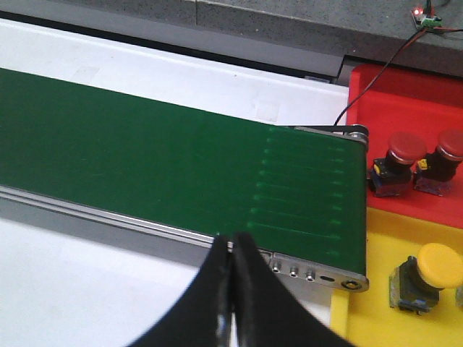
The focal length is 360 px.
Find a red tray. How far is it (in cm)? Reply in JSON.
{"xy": [422, 104], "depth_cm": 52.2}
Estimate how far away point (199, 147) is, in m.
0.361
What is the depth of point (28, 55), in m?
0.557
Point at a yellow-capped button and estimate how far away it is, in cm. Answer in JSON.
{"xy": [439, 263], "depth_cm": 28.7}
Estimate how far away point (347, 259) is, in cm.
29.3
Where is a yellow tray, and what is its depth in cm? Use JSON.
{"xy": [364, 318], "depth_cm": 33.1}
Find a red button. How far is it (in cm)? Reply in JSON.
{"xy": [407, 146], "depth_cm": 36.3}
